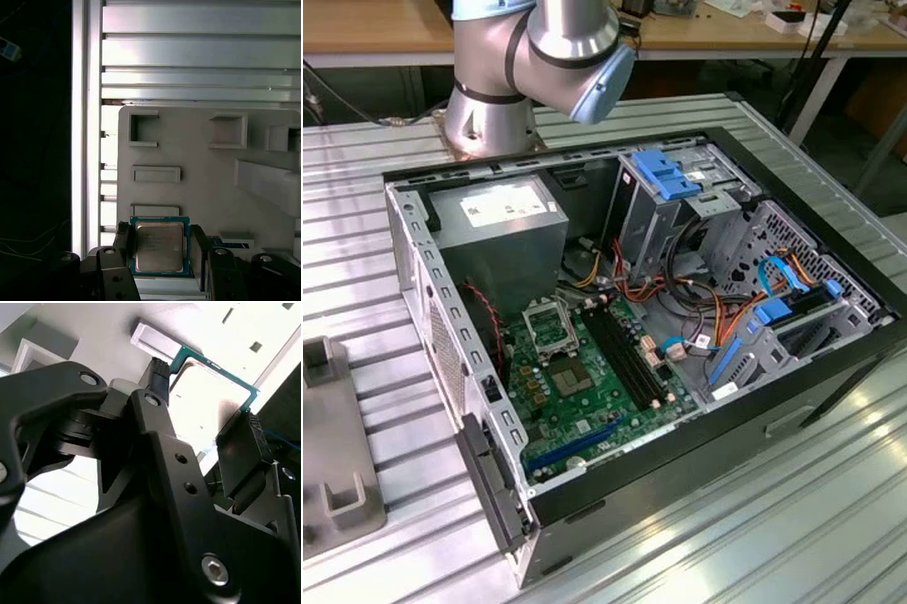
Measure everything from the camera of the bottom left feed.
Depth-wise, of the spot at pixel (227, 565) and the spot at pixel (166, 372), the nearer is the spot at pixel (227, 565).
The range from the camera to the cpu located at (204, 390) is 147 millimetres.
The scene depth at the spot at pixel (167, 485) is 80 millimetres.
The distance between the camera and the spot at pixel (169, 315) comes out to 265 millimetres.
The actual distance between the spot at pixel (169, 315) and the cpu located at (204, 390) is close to 141 millimetres.
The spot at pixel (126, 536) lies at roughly 73 millimetres from the camera.
